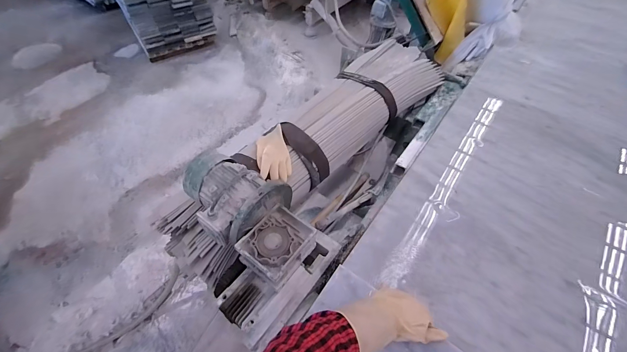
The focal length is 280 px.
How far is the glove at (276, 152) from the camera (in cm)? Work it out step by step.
Edges: (271, 128), (286, 181)
Real size ~ 19.1 cm
Size in pixels = sqrt((286 - 271)**2 + (181 - 128)**2) = 55 px
Distance = focal length * real size / size in pixels = 280 * 19.1 / 55 = 97.2 cm
